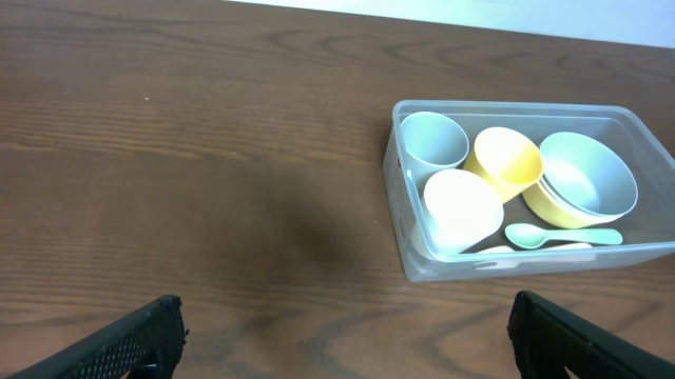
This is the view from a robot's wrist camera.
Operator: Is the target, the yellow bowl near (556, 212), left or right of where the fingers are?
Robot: Right.
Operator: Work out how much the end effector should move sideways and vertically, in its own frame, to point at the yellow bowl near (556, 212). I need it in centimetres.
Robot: 25 centimetres right, 12 centimetres down.
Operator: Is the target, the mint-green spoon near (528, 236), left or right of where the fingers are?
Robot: Right.
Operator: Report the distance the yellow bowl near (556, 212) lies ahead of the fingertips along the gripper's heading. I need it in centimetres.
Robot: Approx. 27 centimetres.
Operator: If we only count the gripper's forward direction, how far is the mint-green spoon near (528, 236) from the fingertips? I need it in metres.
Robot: Approx. 0.27 metres.
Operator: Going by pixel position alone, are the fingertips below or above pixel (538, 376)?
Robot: Above.
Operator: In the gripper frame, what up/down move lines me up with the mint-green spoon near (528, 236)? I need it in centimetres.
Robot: 15 centimetres down.
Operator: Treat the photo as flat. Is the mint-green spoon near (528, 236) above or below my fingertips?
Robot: Above.
